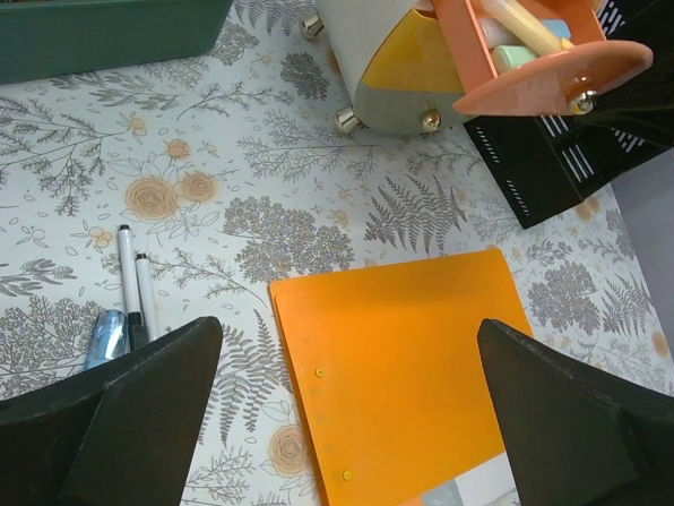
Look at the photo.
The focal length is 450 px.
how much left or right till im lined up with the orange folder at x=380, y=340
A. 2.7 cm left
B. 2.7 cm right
B
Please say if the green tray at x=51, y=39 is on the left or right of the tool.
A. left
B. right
A
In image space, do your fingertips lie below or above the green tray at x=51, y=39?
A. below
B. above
A
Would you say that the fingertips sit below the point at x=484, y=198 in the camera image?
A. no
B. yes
B
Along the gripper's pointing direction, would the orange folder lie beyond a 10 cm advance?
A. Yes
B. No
A
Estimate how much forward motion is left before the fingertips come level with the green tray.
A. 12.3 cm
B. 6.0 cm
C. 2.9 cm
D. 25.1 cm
D
